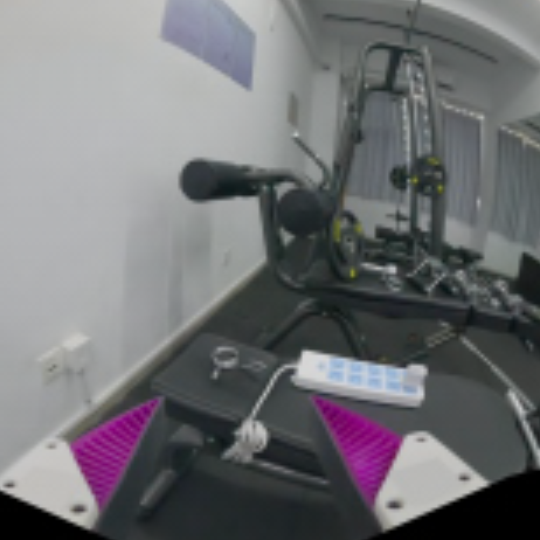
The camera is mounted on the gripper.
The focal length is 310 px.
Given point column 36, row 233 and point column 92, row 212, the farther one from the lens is point column 92, row 212.
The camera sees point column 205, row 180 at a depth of 91.8 centimetres.
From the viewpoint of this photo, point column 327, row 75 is 357.4 centimetres away.
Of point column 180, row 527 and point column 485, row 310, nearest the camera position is point column 180, row 527.
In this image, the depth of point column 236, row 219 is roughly 203.1 centimetres.
